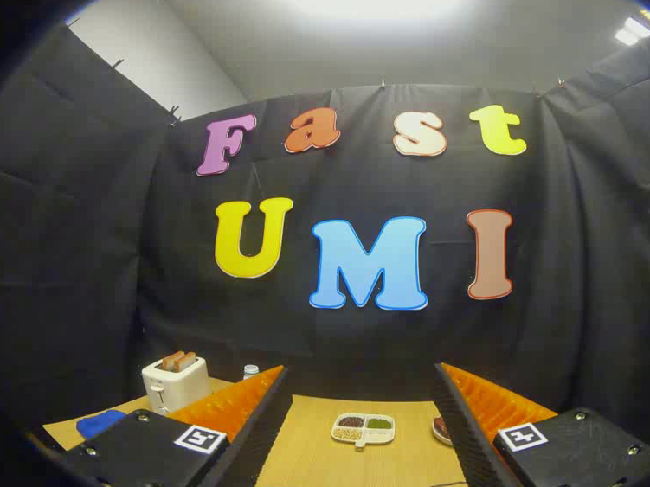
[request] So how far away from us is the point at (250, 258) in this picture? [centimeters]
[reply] About 84.8 cm
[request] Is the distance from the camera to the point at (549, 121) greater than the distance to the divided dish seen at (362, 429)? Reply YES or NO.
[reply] YES
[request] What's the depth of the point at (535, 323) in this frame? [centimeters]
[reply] About 58.1 cm
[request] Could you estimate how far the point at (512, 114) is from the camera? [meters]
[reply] About 0.691 m
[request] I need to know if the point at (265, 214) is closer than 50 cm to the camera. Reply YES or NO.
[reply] NO
